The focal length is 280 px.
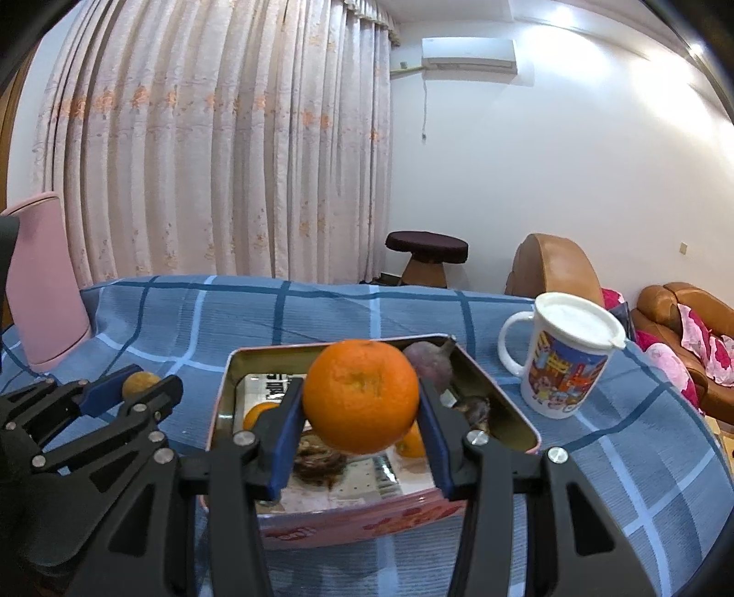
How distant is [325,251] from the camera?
189.4cm

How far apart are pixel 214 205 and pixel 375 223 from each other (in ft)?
4.948

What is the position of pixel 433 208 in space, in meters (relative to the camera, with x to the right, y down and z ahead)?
(0.669, -0.932, 2.299)

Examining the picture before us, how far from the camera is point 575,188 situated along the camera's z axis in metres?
1.558

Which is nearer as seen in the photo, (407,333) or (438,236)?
(407,333)

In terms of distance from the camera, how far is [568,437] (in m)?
0.185

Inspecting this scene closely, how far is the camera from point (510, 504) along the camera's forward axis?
48 mm

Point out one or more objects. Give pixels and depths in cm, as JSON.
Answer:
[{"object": "tin", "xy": [219, 404], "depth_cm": 16.3}, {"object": "lidded white mug", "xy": [564, 353], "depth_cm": 18.2}]

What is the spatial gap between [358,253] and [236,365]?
82.84 inches

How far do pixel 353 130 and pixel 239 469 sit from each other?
2.190 m

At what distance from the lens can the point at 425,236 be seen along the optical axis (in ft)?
6.739

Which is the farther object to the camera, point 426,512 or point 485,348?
point 485,348

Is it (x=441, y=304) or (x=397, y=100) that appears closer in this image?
(x=441, y=304)

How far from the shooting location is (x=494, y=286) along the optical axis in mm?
2263

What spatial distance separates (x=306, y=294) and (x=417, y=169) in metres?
2.361

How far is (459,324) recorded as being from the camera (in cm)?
29.5

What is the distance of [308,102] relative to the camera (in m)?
1.306

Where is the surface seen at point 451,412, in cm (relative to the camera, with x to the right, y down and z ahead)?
(3.2, 3.4, 9.0)
